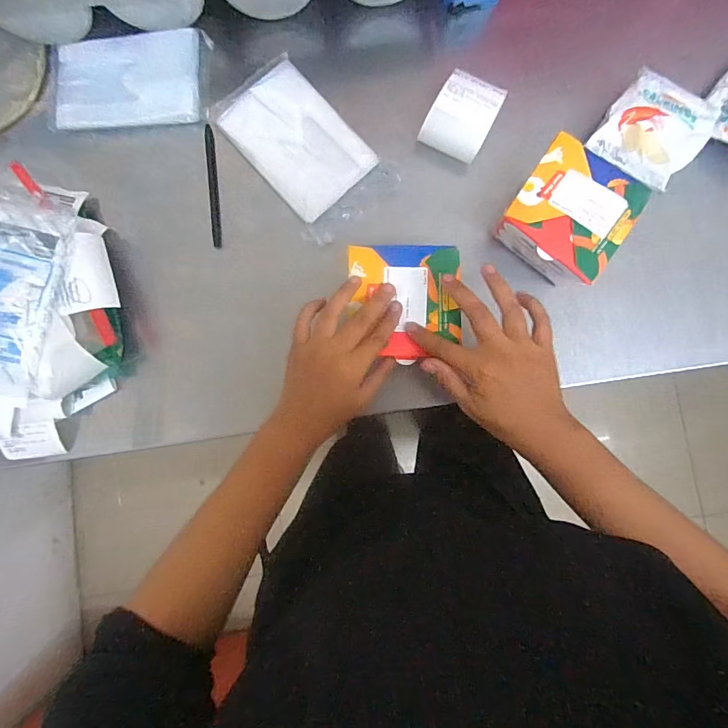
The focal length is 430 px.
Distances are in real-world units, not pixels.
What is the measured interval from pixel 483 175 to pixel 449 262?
0.469 feet

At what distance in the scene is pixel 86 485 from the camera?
4.218ft

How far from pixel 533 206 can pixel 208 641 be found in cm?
44.1

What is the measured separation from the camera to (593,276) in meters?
0.38

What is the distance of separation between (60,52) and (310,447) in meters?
0.49

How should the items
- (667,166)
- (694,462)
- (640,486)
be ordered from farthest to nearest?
(694,462), (667,166), (640,486)

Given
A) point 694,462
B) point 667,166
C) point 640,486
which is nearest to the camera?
point 640,486

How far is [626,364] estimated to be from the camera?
44.6cm

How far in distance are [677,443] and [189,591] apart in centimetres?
144.5

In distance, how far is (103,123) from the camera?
0.43 m

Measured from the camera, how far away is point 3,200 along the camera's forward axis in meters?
0.38

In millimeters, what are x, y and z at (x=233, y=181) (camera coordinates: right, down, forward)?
(-139, -197, 442)

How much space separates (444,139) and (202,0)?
0.29 metres

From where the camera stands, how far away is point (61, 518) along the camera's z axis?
4.025 feet

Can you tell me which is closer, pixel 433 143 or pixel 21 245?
pixel 21 245

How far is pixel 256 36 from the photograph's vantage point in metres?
0.46

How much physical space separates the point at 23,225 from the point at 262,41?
0.32 m

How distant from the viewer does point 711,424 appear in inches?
50.89

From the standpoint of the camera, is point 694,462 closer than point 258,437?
No

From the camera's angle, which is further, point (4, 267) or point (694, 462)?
point (694, 462)

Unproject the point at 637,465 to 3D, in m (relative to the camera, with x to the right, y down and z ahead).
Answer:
(0.827, 0.296, 1.346)

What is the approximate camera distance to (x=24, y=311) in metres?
0.38

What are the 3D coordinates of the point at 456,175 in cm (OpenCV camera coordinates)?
(10.1, -20.7, 45.4)
